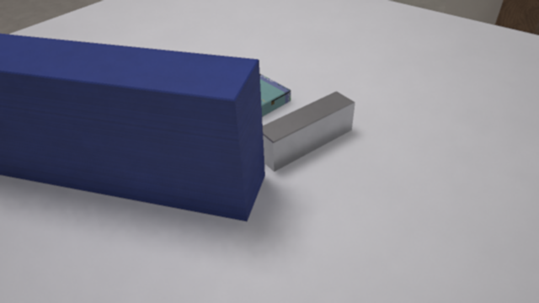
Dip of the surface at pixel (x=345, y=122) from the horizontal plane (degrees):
90
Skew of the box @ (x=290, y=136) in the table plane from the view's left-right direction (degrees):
37
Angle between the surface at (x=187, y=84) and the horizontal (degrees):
0
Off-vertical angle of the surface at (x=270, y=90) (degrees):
90
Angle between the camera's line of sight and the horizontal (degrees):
40
